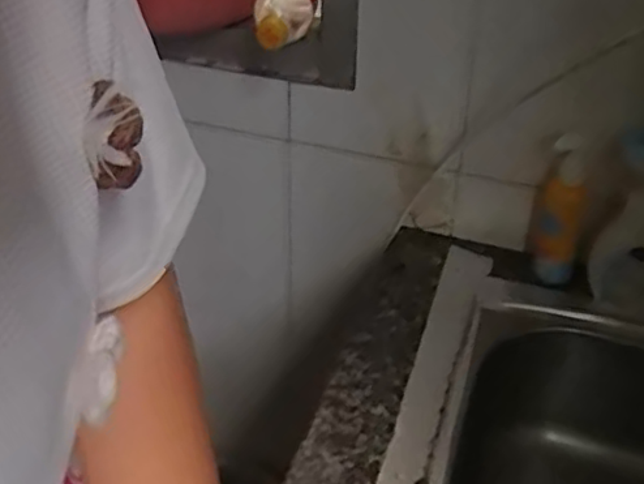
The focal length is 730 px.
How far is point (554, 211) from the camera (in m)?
0.706
